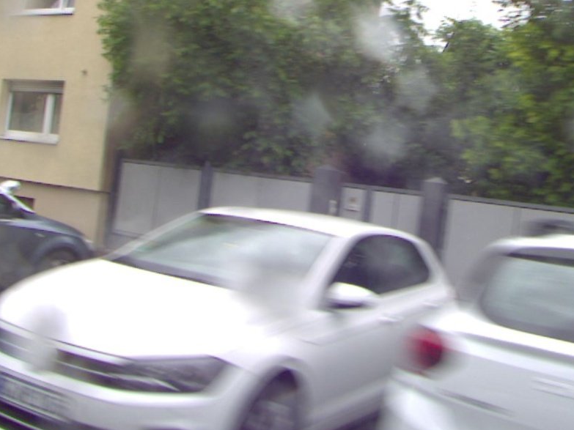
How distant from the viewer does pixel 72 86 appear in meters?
15.0

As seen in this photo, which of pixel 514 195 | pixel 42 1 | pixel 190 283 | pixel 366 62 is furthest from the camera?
pixel 42 1

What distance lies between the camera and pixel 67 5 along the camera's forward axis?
15.7 meters

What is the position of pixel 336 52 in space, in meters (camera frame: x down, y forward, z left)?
(-2.76, 12.68, -0.88)

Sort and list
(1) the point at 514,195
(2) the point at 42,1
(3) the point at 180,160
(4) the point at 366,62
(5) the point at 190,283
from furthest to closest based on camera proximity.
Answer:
1. (2) the point at 42,1
2. (3) the point at 180,160
3. (4) the point at 366,62
4. (1) the point at 514,195
5. (5) the point at 190,283

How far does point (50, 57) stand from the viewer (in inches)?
610

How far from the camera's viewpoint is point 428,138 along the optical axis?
11.5 meters

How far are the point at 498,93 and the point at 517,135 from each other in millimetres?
2844

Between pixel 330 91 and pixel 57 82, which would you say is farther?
pixel 57 82

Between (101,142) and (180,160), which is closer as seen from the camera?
(180,160)

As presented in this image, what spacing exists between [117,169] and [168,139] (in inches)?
76.6

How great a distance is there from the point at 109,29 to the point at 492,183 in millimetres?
7479

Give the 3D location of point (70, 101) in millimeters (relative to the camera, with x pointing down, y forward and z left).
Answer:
(-2230, 15061, 4397)

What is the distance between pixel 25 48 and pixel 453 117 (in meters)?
9.58

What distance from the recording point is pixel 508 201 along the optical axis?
35.6 feet

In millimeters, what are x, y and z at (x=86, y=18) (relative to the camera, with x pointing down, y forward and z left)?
(-3831, 14917, 4047)

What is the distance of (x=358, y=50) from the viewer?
41.4ft

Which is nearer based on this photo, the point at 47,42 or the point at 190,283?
the point at 190,283

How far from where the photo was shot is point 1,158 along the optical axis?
53.3ft

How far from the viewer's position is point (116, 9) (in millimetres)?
12855

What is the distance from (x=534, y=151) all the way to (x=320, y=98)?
3751 mm

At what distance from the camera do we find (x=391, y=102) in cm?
1370

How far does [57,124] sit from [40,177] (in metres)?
1.13
